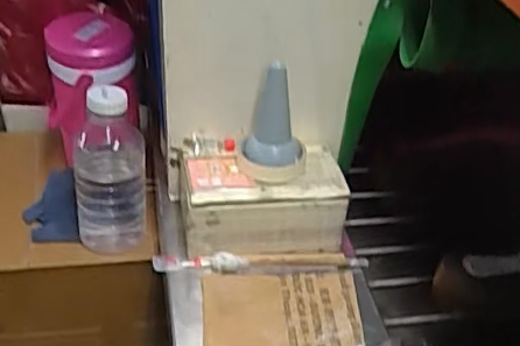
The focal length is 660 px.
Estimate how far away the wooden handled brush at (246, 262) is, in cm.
78.6
